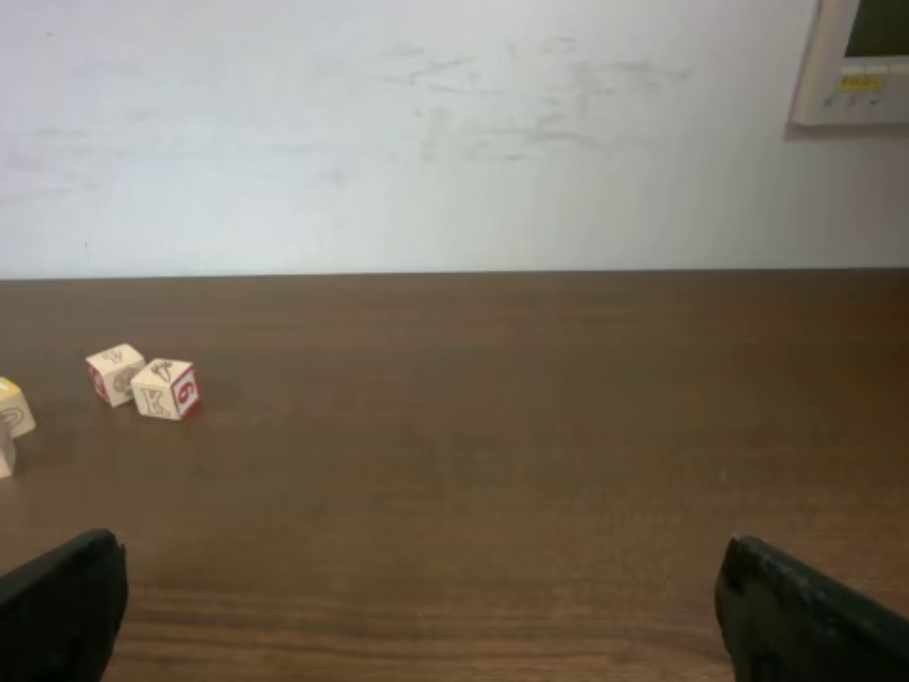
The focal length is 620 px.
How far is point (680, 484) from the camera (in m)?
0.355
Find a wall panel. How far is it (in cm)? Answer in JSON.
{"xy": [906, 55], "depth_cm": 49.2}
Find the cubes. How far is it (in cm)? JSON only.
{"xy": [167, 391], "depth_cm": 40.7}
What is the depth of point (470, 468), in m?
0.370
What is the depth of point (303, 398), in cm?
43.8
